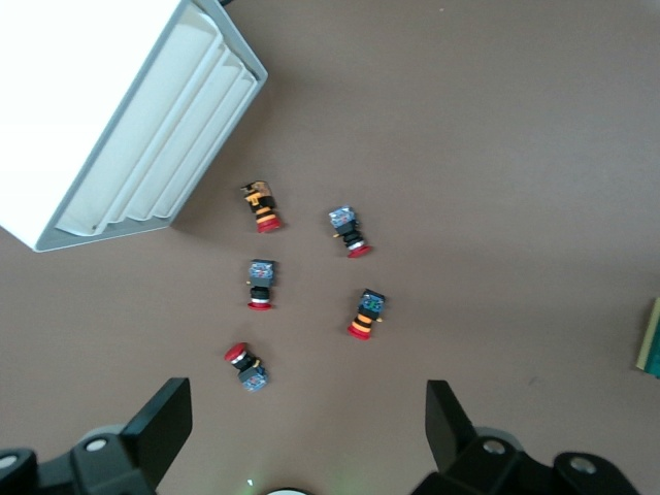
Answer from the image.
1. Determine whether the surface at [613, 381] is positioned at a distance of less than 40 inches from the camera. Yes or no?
Yes.
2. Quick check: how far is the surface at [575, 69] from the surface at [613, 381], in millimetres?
502 millimetres.
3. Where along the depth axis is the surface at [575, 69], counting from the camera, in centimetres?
59.1 centimetres.
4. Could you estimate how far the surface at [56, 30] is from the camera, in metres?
0.331 metres.
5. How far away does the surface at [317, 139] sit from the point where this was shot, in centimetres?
61.8 centimetres.
